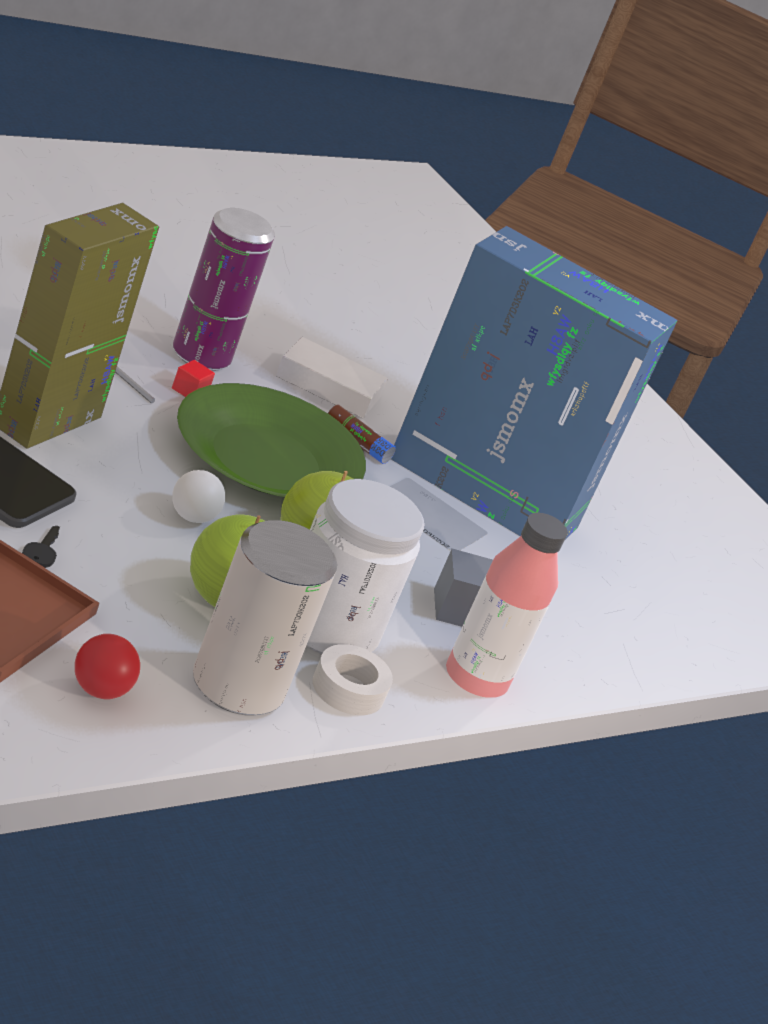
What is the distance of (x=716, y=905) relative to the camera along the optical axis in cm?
269.7

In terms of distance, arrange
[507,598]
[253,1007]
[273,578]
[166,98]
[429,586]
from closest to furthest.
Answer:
1. [273,578]
2. [507,598]
3. [429,586]
4. [253,1007]
5. [166,98]

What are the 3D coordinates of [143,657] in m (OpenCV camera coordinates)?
(-0.164, 0.099, 1.324)

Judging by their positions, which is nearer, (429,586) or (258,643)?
(258,643)

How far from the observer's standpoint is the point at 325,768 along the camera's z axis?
4.318 feet

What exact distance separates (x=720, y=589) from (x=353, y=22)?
3.37 metres

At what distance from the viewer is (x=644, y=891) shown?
8.760 feet

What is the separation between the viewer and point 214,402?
159.5cm

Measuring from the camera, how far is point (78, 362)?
1468mm

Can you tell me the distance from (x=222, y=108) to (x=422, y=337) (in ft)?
8.73

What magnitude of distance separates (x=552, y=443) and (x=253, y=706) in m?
0.39

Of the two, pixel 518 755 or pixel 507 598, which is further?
pixel 518 755

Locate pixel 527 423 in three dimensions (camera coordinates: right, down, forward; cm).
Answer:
(11.6, -7.1, 157.1)

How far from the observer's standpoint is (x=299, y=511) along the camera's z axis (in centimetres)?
144.9

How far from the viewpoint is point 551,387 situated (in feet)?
5.08

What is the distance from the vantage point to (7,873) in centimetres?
230.9

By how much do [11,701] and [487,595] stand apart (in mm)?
346
